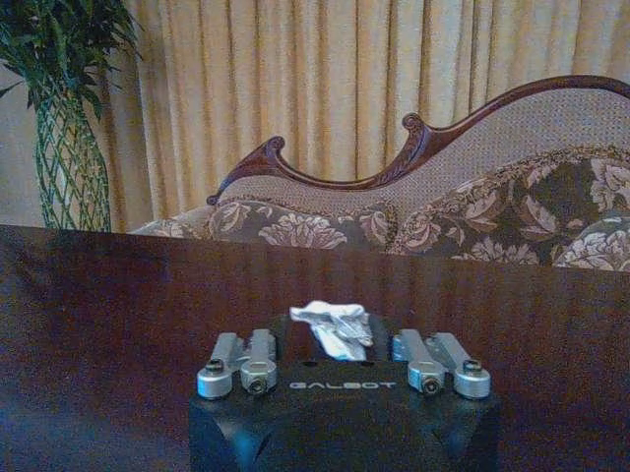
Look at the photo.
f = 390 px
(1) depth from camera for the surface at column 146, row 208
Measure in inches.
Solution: Its depth is about 100.1 inches.
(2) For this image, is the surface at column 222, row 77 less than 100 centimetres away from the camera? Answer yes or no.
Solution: No.
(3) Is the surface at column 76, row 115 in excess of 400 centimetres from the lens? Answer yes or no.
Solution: No.
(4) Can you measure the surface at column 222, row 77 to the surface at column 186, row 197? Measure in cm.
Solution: About 75.7 centimetres apart.
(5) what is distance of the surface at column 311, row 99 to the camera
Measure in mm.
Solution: Roughly 2039 millimetres from the viewpoint.
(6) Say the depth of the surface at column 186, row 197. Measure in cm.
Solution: The surface at column 186, row 197 sits about 242.2 centimetres away.
